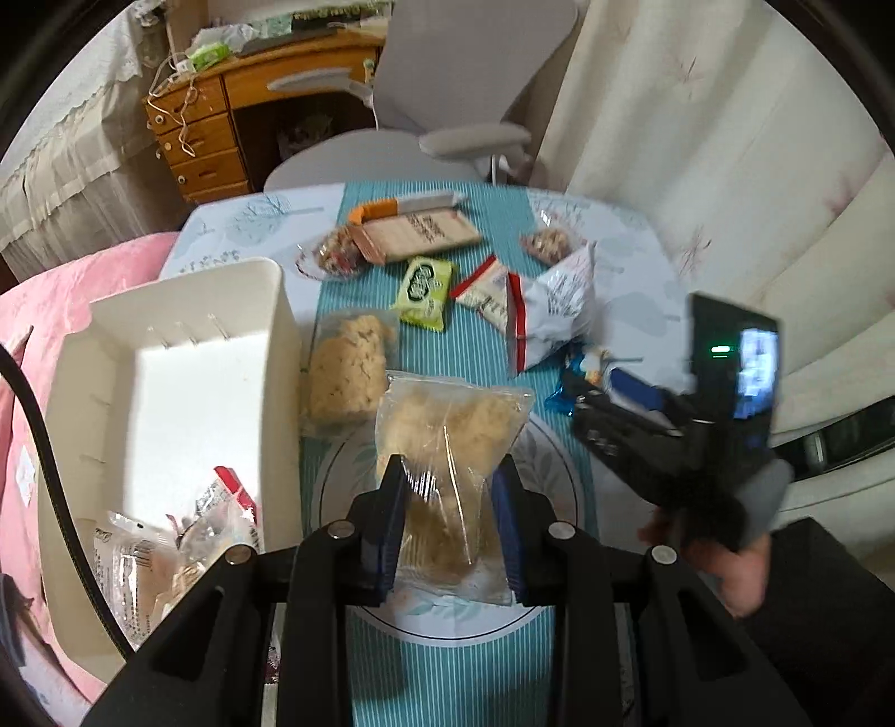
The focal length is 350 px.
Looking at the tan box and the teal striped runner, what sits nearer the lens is the teal striped runner.
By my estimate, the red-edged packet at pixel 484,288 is 298 mm from the camera.
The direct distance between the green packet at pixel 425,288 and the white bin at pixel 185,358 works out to 237 mm.
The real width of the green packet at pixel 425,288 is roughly 42 mm.
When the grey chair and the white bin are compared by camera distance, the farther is the grey chair.
